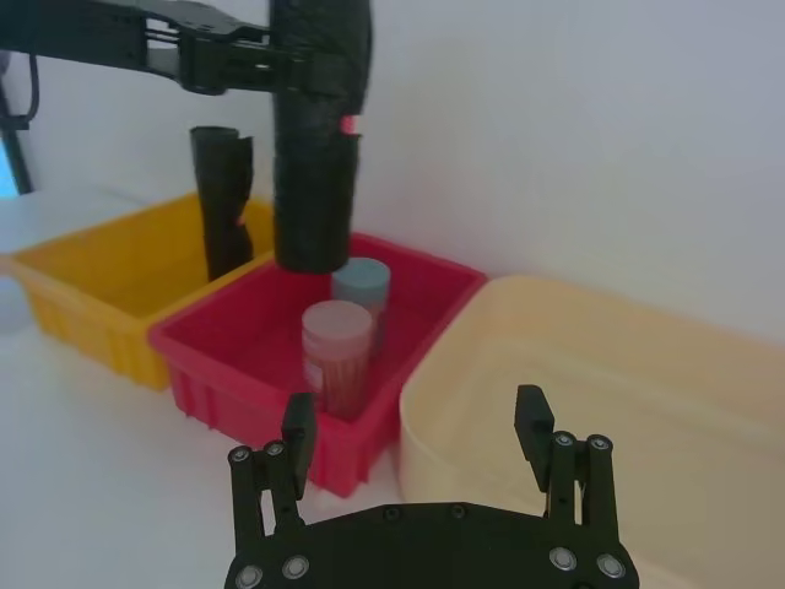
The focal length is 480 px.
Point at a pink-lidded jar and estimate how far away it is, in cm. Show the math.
Location: (336, 325)
Opposite edges: (304, 360), (368, 360)
Size in the image = 368 − 304 = 64 px
Actual size ≈ 4.9 cm
Distance from the camera = focal length × actual size ÷ size in the image = 480 × 4.9 ÷ 64 = 36.8 cm
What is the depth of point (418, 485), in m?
0.292
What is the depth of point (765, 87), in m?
0.331
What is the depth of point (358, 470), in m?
0.314
